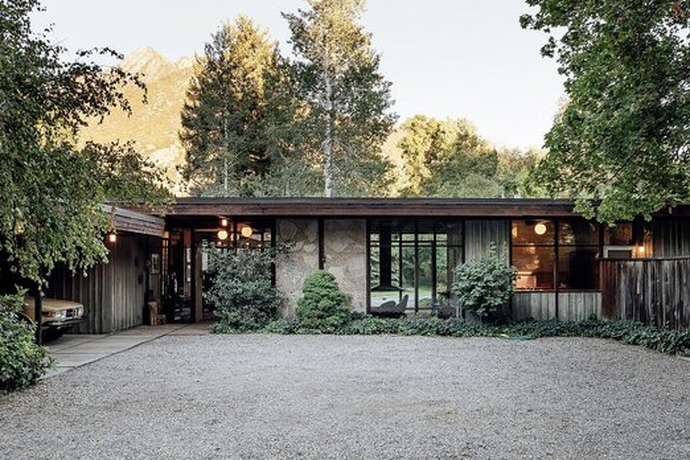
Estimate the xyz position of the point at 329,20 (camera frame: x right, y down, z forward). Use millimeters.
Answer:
(-603, -8278, 23710)

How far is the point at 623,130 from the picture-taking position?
28.0 ft

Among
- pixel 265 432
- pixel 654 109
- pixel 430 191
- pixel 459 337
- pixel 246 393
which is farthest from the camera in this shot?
pixel 430 191

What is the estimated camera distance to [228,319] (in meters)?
13.3

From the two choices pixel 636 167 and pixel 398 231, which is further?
pixel 398 231

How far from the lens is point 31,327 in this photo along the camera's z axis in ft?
26.9

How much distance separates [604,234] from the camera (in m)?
13.6

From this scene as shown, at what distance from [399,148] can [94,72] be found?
94.9 ft

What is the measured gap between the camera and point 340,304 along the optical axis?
13.1m

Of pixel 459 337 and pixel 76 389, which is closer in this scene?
pixel 76 389

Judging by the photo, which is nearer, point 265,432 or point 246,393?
point 265,432

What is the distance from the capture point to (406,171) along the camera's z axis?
3371 centimetres

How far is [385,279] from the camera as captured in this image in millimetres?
13869

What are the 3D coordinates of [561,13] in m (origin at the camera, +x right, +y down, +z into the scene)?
(3.49, -3.49, 9.71)

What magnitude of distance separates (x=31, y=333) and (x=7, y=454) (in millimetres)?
3500

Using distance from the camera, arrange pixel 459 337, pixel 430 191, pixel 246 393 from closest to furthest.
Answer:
pixel 246 393
pixel 459 337
pixel 430 191

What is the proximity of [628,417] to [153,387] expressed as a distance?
526 cm

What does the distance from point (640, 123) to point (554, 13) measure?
252cm

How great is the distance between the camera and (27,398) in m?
6.73

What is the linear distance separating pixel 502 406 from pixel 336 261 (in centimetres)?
796

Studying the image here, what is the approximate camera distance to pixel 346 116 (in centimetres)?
2392

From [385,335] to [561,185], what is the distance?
15.6ft

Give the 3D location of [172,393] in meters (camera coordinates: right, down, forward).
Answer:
(-2.00, 1.90, 6.99)
